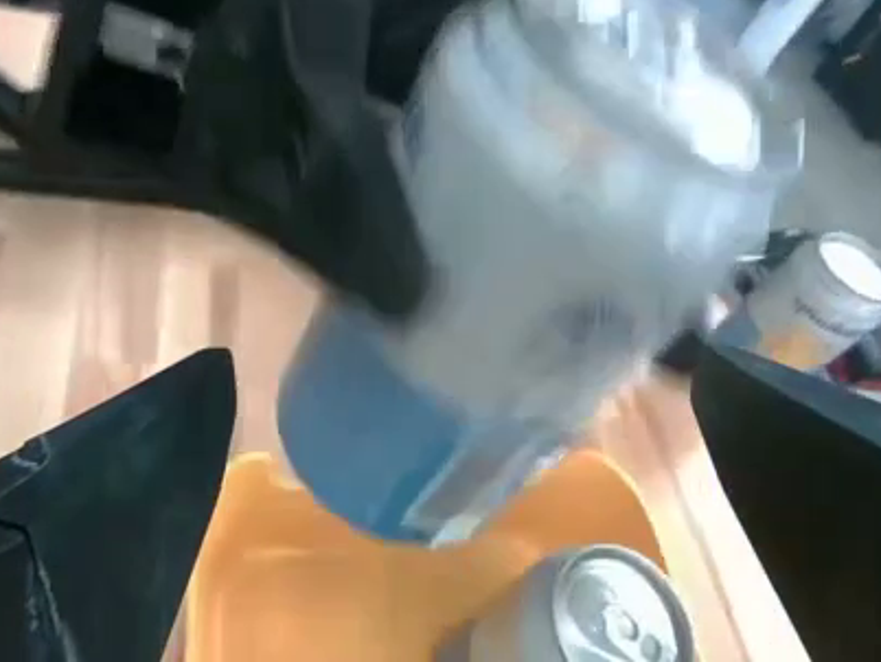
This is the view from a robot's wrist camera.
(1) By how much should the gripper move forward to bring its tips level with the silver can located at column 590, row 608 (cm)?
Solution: ~9.3cm
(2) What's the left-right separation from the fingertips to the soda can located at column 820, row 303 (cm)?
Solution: 24.0cm right
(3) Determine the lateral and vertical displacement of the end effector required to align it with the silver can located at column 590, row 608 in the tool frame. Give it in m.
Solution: 0.050m right, then 0.143m down
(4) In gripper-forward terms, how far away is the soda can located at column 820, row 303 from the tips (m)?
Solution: ~0.308m
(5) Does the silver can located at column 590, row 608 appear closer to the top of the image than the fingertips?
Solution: no
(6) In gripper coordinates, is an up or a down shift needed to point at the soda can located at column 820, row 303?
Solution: down
